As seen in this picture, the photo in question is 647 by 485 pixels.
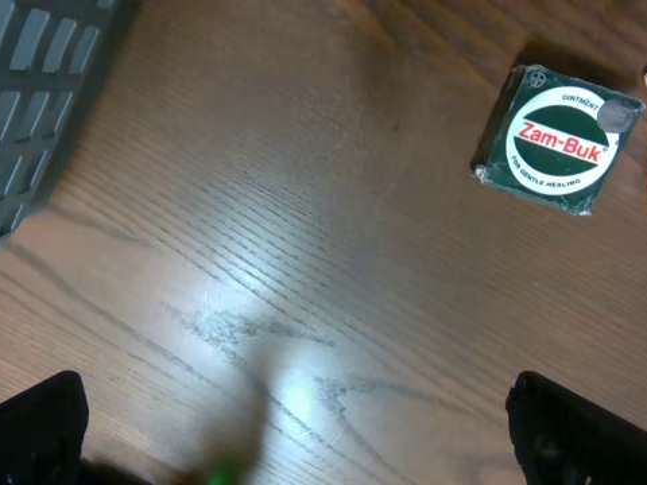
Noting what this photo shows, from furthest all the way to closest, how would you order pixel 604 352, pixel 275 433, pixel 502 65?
1. pixel 275 433
2. pixel 604 352
3. pixel 502 65

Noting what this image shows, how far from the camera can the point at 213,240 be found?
0.292 metres

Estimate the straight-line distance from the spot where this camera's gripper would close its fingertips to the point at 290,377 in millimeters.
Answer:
230

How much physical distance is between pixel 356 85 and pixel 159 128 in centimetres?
12.7

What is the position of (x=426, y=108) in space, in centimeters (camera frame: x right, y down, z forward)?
(6.0, -7.9, 26.2)

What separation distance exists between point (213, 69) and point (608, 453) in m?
0.264

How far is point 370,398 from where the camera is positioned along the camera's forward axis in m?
0.314

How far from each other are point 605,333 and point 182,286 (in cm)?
28.0

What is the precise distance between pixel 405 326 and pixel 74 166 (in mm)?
249

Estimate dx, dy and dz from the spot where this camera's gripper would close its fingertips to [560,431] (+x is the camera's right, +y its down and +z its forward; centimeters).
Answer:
(4.8, -0.1, -1.7)

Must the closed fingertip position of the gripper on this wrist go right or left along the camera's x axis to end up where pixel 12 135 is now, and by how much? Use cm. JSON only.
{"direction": "left", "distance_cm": 13.9}

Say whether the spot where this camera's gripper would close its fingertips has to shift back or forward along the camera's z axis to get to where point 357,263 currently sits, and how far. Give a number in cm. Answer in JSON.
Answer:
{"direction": "forward", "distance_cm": 19.4}

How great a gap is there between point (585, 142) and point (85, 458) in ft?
1.394

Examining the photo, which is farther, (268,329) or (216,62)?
(268,329)

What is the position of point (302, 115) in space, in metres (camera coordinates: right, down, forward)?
(-0.013, -0.078, 0.267)

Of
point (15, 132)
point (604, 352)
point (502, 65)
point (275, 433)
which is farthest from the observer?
point (275, 433)

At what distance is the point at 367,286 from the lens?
11.53 inches

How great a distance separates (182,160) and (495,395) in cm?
26.3

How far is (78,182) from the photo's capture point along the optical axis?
0.288 m

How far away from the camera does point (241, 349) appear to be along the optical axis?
1.023ft

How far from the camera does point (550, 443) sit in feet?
0.264

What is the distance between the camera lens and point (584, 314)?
11.30 inches

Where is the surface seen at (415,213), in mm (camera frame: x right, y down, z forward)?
(57, -18, 278)

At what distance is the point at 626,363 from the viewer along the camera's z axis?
293mm

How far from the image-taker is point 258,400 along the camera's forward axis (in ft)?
1.056

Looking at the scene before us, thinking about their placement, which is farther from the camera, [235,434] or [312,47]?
[235,434]

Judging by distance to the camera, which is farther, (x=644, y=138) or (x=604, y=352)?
(x=604, y=352)
